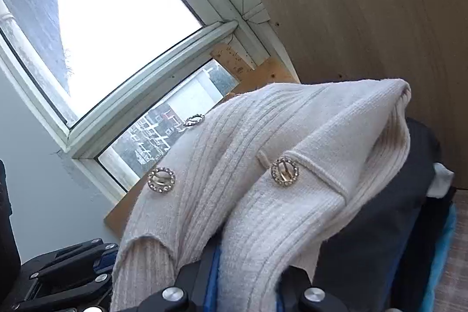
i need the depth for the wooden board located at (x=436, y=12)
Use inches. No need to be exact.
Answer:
Along the camera's viewing axis, the wooden board located at (x=436, y=12) is 8 in out.
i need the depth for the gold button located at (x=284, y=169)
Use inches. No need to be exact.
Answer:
Along the camera's viewing axis, the gold button located at (x=284, y=169) is 4 in out.
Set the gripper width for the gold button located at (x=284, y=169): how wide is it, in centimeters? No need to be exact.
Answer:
A grasp on the gold button located at (x=284, y=169) requires a jaw opening of about 1 cm.
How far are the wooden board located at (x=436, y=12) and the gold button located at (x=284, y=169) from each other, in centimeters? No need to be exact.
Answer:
In the real scene, the wooden board located at (x=436, y=12) and the gold button located at (x=284, y=169) are separated by 31 cm, point to point.
